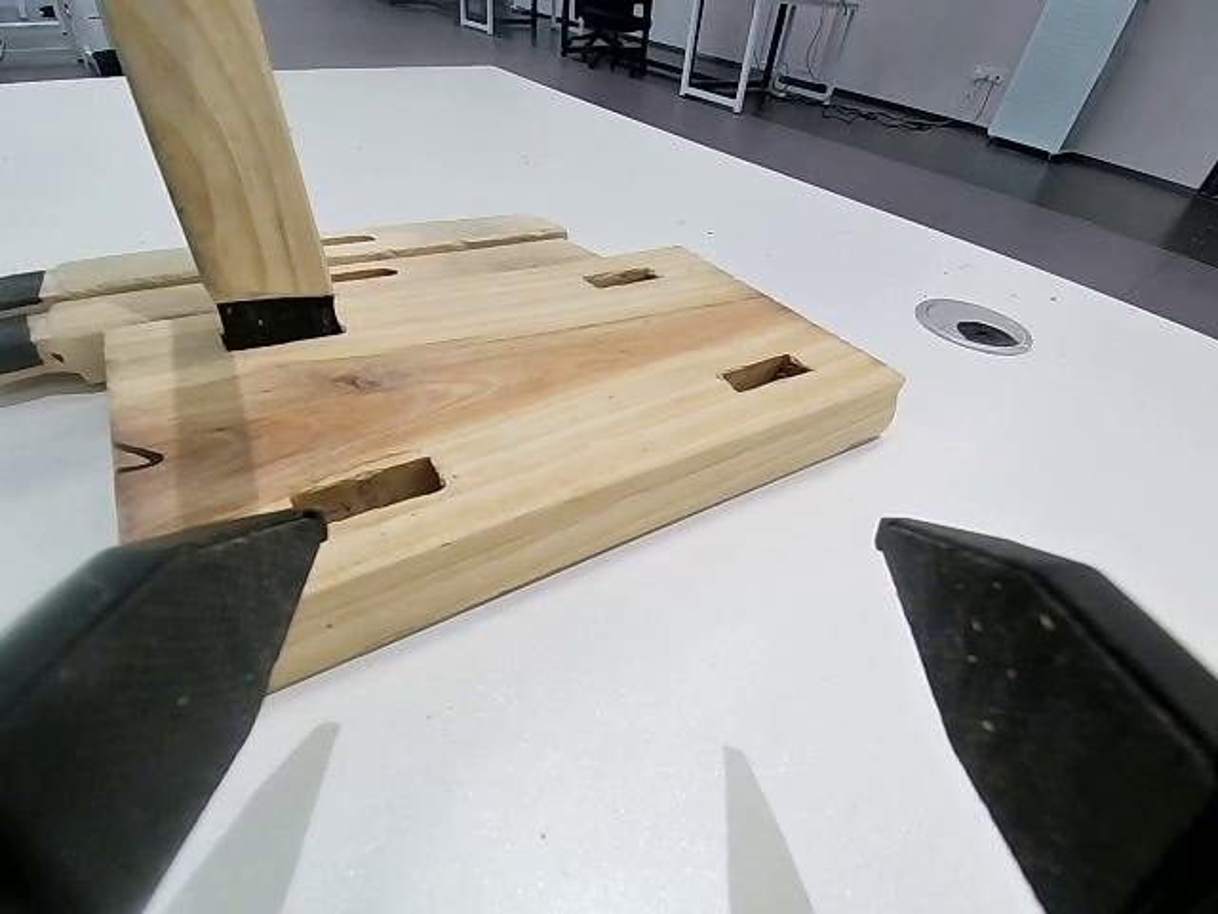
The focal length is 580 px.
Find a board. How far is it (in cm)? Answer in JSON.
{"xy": [497, 427], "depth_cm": 16.2}
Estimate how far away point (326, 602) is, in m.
0.122
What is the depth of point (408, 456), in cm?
15.0
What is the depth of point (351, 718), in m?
0.126
